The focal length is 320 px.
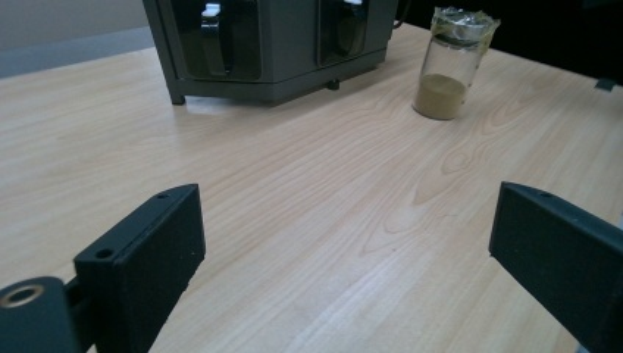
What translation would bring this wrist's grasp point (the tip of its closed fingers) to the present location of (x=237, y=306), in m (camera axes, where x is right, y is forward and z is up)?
(-0.053, 0.072, -0.068)

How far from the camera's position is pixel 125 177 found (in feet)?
0.865

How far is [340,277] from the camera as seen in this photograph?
0.672 feet

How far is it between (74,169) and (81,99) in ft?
0.450

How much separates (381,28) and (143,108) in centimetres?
30.9

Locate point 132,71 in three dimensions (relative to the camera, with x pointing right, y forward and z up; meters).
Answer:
(-0.238, 0.421, 0.140)

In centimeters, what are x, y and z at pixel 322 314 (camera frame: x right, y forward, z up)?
(0.6, 18.5, -8.0)

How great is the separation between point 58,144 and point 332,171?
253mm

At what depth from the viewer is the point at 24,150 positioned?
28.1 centimetres

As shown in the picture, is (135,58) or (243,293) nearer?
(243,293)

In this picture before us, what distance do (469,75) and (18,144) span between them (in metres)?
0.442

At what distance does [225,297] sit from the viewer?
18.9 centimetres

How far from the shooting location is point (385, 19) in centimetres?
41.3

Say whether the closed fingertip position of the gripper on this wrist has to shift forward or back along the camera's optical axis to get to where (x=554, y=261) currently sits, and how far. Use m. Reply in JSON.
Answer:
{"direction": "back", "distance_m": 0.037}

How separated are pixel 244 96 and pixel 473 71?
0.807ft

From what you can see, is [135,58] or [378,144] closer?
[378,144]

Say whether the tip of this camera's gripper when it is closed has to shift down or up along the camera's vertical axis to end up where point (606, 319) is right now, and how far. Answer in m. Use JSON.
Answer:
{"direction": "down", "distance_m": 0.022}

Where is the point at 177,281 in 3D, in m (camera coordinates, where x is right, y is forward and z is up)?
(-0.033, 0.079, -0.026)

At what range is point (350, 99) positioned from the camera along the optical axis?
39.8cm

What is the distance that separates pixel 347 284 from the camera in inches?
7.90

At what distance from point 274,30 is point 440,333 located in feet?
0.923

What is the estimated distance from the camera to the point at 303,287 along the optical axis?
0.198 metres

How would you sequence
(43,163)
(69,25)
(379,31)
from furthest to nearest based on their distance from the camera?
(69,25), (379,31), (43,163)

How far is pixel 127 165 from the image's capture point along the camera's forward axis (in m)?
0.276

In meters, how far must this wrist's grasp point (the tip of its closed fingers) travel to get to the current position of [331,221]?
0.130

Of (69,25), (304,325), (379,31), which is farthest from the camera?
(69,25)
